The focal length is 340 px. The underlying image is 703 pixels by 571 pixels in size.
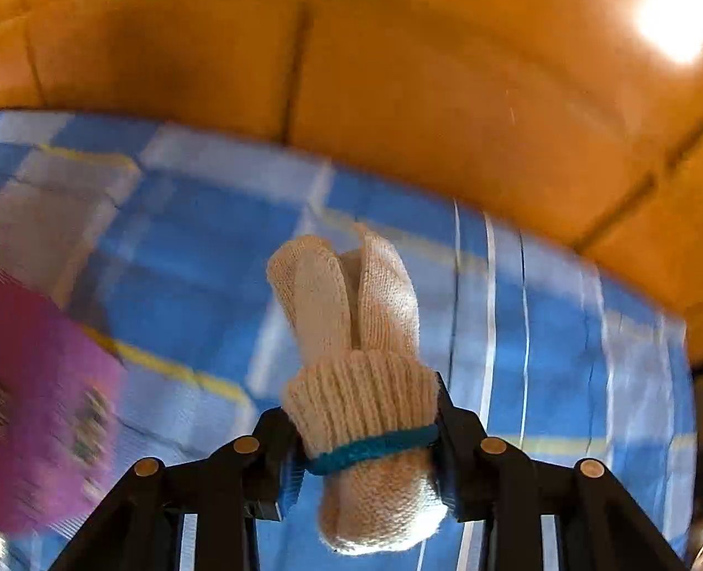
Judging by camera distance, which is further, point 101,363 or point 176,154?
point 176,154

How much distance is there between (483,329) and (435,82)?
0.738 ft

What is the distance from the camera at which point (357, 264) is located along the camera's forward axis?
0.112m

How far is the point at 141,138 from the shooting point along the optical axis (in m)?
0.285

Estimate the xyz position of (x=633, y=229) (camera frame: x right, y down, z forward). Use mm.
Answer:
(363, -75, 322)

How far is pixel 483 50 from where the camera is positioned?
0.216 metres

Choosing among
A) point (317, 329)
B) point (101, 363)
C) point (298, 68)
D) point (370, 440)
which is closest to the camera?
point (370, 440)

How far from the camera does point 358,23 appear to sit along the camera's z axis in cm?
21.8

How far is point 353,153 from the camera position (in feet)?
1.120

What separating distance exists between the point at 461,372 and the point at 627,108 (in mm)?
298

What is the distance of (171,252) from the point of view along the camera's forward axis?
0.240 metres

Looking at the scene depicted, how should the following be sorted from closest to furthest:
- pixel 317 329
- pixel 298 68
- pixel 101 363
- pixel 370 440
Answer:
pixel 370 440
pixel 317 329
pixel 101 363
pixel 298 68

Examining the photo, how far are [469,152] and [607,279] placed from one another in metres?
0.277

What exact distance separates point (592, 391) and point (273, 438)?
0.349 metres

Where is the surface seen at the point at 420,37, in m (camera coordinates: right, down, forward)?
(0.054, -0.204, 0.221)

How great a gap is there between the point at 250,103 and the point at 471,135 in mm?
225

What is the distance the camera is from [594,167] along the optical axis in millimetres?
277

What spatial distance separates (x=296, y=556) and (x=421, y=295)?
0.226m

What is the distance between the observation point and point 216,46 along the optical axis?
0.246 m

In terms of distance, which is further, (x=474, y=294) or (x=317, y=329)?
(x=474, y=294)

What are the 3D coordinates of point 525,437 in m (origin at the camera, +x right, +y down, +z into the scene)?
(0.148, 0.131, 0.243)

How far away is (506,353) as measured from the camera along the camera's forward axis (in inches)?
10.92

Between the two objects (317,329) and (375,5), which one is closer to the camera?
(317,329)
